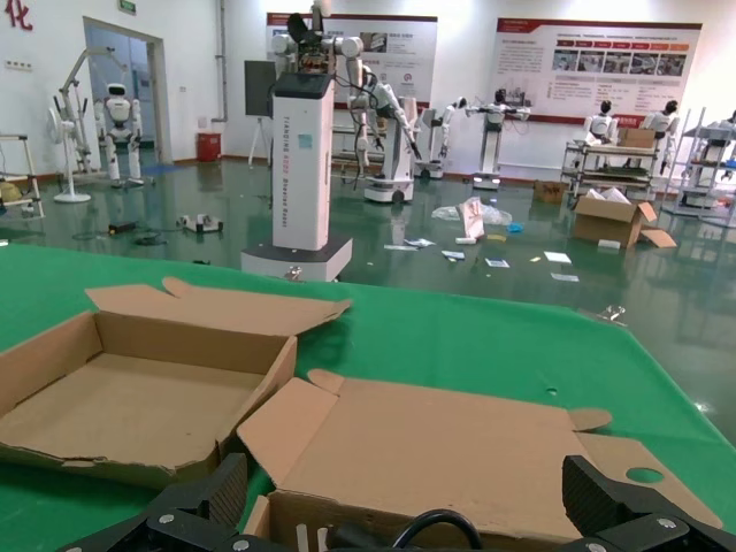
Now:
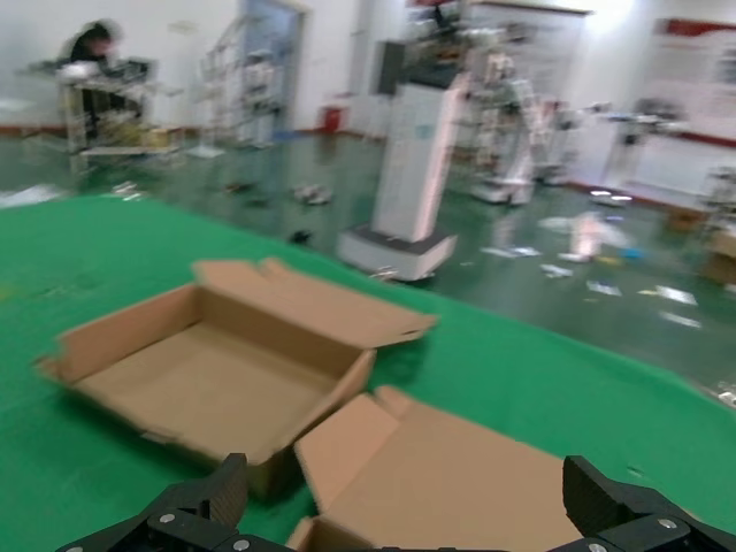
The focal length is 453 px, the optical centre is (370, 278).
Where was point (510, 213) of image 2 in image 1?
[403, 209]
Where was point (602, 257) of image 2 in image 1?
[491, 235]
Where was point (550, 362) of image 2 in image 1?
[464, 320]
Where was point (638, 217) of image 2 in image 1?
[515, 196]
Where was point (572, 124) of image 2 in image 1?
[444, 120]
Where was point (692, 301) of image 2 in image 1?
[575, 260]
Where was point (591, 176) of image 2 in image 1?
[469, 165]
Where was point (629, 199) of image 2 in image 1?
[502, 181]
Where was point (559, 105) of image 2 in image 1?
[429, 103]
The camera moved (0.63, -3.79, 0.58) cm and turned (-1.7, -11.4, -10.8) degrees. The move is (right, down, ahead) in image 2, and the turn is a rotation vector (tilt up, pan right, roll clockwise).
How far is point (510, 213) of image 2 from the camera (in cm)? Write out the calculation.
Match in image 1: (403, 209)
Lens distortion: small
Corrected for the turn = (403, 209) rotated by (1.7, 11.4, 10.8) degrees = (510, 209)
Disparity in y = 209 − 213 = -4 px, too small to triangulate
Estimated depth ≈ 504.1 cm
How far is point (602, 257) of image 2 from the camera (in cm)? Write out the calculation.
Match in image 1: (491, 235)
Lens distortion: small
Corrected for the turn = (491, 235) rotated by (1.7, 11.4, 10.8) degrees = (602, 252)
Disparity in y = 252 − 257 = -5 px, too small to triangulate
Estimated depth ≈ 401.2 cm
